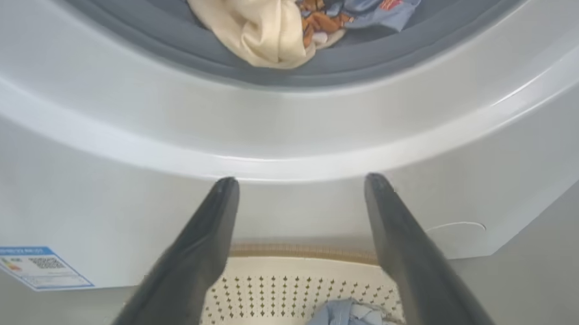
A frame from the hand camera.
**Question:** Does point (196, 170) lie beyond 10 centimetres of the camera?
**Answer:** Yes

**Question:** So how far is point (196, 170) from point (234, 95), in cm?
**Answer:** Around 6.9 centimetres

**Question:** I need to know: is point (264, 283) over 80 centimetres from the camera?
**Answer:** No

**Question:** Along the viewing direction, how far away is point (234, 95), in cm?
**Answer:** Around 21.2 centimetres

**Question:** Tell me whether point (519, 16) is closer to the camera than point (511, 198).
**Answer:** Yes

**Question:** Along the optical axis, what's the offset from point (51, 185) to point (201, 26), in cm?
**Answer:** Around -3.7 centimetres

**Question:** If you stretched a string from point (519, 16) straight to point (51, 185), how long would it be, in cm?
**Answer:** Around 33.6 centimetres

